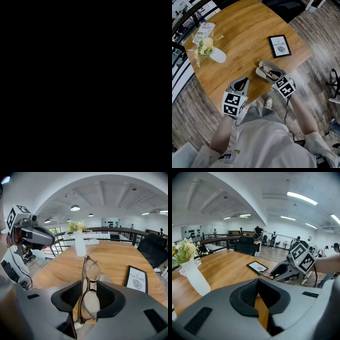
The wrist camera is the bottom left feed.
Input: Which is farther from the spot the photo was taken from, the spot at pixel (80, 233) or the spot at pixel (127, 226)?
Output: Probably the spot at pixel (127, 226).
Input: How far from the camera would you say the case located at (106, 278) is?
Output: About 0.19 m.
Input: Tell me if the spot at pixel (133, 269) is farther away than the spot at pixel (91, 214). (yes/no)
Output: No.
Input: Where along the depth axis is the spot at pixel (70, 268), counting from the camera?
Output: Maybe 0.38 m.
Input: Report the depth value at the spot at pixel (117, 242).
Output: It's roughly 0.72 m from the lens.
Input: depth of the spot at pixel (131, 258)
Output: 0.35 m or so.
